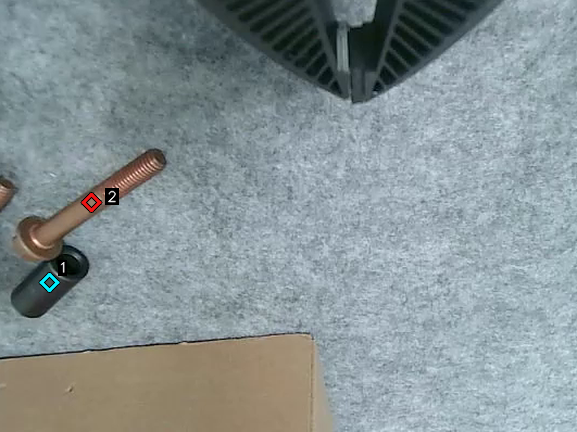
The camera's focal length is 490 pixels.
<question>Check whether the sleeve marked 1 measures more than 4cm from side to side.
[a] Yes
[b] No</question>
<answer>[b] No</answer>
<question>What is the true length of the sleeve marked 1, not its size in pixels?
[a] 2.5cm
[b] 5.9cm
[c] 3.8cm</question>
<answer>[c] 3.8cm</answer>
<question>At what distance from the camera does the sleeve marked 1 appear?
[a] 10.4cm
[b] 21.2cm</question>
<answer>[b] 21.2cm</answer>
